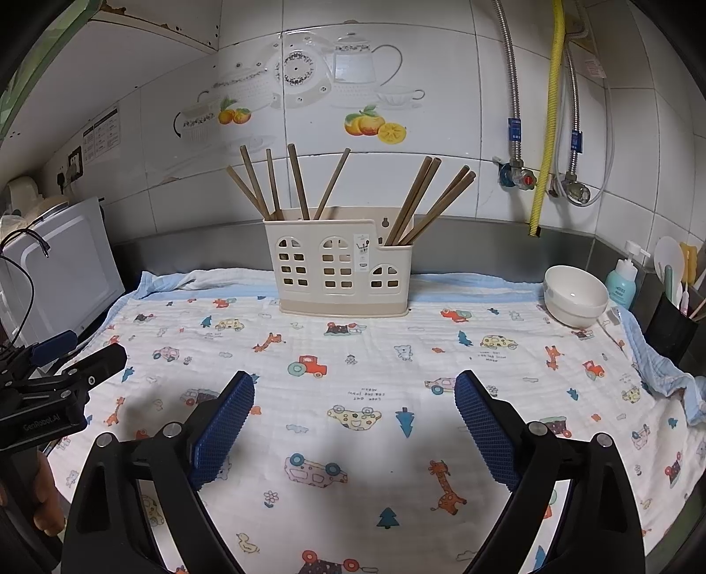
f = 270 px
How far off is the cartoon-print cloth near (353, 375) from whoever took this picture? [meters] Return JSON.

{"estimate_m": 0.291}

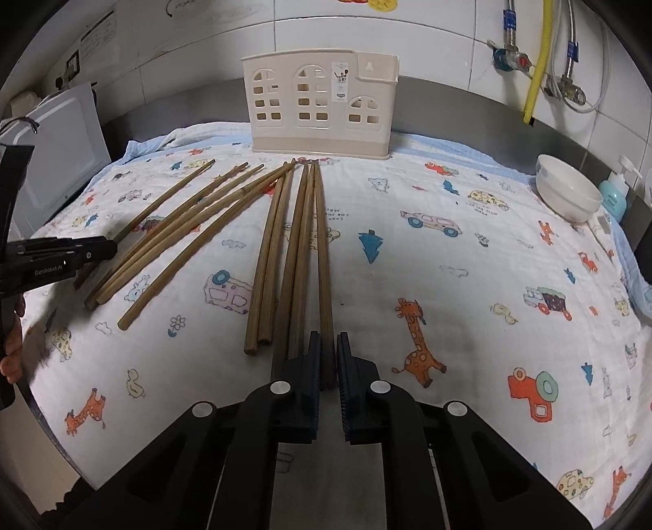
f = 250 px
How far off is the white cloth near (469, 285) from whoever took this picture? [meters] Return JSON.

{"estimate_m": 0.152}

